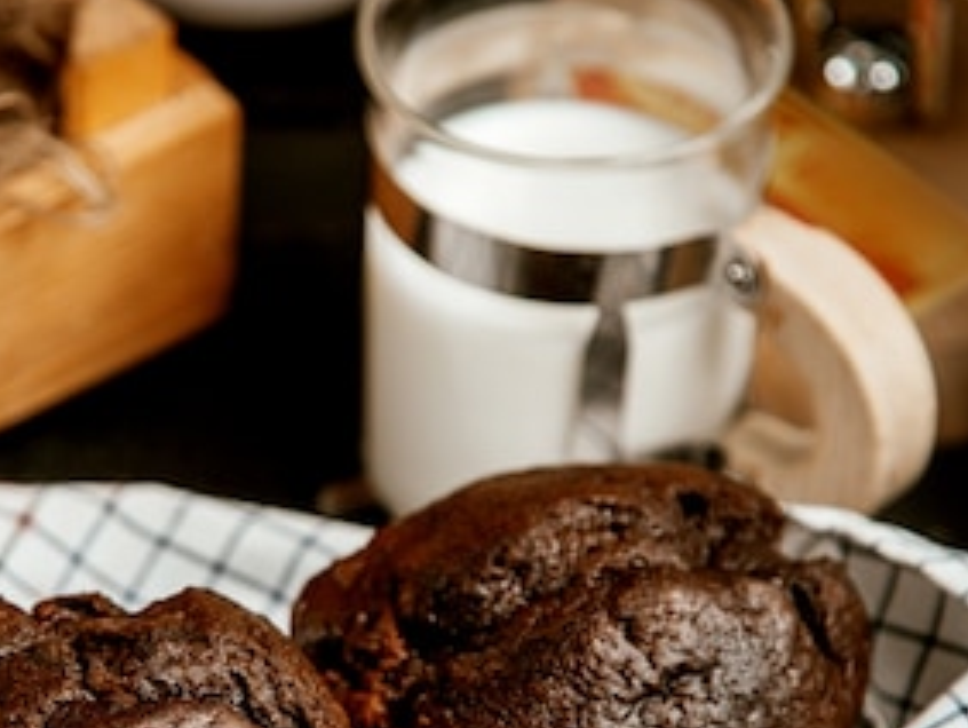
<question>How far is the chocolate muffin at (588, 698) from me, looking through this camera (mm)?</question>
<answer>That's 725 millimetres.</answer>
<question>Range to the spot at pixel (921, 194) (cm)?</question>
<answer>89.2 centimetres from the camera.</answer>
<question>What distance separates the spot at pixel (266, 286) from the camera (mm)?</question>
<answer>I'd estimate 915 millimetres.</answer>
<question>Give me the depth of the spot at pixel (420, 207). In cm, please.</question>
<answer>81.2 centimetres, roughly.</answer>
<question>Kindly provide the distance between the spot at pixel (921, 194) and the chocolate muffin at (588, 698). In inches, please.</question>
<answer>Somewhere around 8.0 inches.</answer>
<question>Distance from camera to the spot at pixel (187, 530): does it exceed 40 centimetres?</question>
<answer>Yep</answer>
